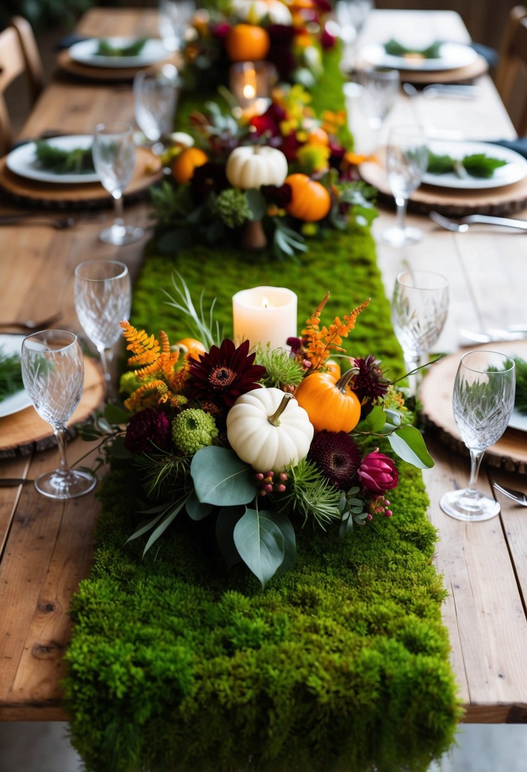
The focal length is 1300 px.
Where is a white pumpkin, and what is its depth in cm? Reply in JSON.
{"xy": [269, 429], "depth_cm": 147.0}
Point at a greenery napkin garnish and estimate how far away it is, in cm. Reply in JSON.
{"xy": [465, 164], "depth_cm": 239.8}
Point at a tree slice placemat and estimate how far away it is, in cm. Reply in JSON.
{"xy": [109, 71], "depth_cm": 311.2}
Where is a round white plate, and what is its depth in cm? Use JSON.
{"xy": [423, 65], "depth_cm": 306.9}
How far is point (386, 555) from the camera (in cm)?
151.3
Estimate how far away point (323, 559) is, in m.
1.508
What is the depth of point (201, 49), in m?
2.936
